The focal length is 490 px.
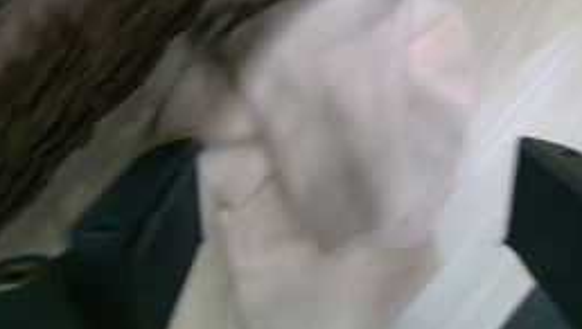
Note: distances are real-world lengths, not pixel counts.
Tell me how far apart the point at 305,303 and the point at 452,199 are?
0.073 meters

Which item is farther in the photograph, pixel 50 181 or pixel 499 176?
pixel 499 176

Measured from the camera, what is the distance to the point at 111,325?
0.074 meters

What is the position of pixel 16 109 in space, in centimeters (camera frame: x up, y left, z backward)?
(0.9, 4.3, -7.8)

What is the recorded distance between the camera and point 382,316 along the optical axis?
20.1 cm

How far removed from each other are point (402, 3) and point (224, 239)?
0.107 metres

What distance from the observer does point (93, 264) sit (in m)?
0.070

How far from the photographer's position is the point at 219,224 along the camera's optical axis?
189mm

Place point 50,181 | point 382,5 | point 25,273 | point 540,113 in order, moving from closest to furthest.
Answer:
point 25,273
point 382,5
point 50,181
point 540,113

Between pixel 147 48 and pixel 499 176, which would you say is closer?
pixel 147 48

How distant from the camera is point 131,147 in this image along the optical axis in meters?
0.181

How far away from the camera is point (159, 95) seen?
180 mm

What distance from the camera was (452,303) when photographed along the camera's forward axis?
0.207m

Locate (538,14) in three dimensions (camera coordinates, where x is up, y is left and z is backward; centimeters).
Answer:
(6.2, -10.3, -19.6)

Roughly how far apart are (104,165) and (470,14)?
0.502 feet

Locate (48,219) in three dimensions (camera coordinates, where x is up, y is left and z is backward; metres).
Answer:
(-0.020, 0.087, -0.180)

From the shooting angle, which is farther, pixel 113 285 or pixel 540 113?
pixel 540 113

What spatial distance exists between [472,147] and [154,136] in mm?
126

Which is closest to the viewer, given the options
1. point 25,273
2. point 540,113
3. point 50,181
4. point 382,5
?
point 25,273

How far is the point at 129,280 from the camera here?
0.233 feet

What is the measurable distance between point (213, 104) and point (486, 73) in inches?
4.37

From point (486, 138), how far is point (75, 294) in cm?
17.3

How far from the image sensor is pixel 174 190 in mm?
87
